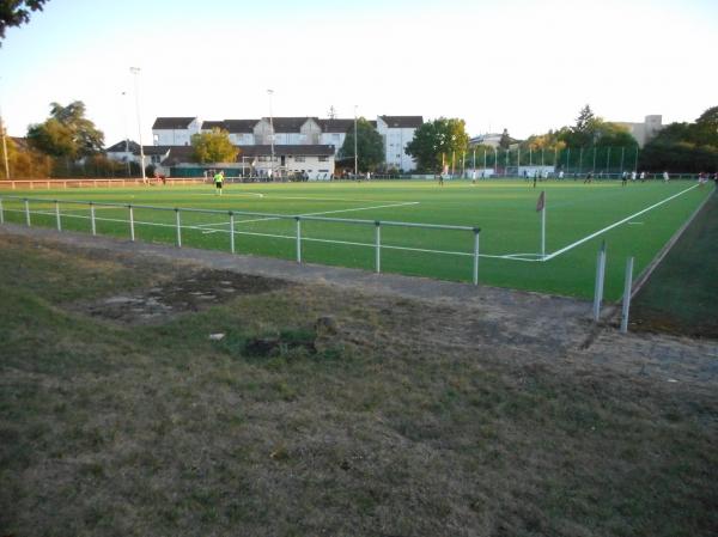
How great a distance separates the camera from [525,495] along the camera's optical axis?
134 inches

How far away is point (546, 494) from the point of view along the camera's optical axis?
11.3ft

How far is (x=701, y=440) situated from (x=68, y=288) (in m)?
8.79

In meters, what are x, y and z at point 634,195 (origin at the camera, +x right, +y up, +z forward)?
(19.77, 5.23, 40.09)

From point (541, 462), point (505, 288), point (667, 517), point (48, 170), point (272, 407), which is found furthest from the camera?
point (48, 170)

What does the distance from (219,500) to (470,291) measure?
6282 millimetres

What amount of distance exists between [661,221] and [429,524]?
2193 centimetres

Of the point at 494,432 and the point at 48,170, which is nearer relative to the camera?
the point at 494,432

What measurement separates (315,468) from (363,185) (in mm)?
59990

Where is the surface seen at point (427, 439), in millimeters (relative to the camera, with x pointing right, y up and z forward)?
(508, -1264, 4133)

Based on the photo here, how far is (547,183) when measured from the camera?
7144 cm

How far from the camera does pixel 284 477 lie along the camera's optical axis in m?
3.58

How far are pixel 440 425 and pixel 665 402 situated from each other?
80.2 inches

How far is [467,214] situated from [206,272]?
15.7 m

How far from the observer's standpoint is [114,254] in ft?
41.9

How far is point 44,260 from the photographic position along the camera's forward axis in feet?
39.0

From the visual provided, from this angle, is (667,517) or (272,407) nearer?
(667,517)

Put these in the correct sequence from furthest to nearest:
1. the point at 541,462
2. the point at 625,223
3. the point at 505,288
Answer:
the point at 625,223, the point at 505,288, the point at 541,462

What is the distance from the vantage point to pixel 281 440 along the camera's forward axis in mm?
4070

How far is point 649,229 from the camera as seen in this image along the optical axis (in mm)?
19172

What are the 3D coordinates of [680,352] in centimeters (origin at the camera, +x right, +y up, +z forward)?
(348, -91, 607)

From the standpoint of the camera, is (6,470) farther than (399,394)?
No

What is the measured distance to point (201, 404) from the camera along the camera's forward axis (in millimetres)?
4652
